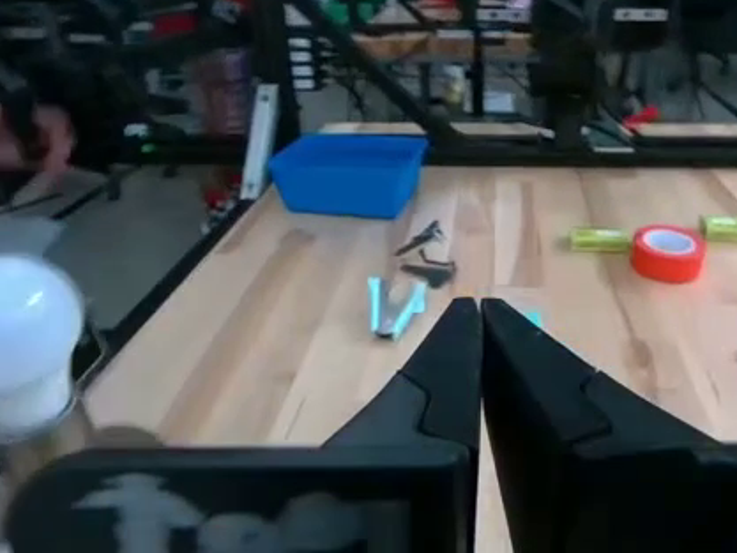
- Tell me the width of the basket near (341, 174) in the real world. A rough figure will do. Write numbers in words.
- Sixteen centimetres
- Estimate depth: the brushed metal cylinder. A rough figure will do. Write numbers in words.
- Twenty-five centimetres
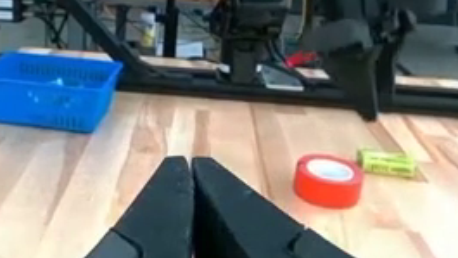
- Tell me the width of the red roll near (329, 175) in the real world. A rough figure will do. Write numbers in words.
- Six centimetres
- Estimate depth: the red roll near (329, 175). A rough figure will do. Write numbers in words.
- Fifty centimetres
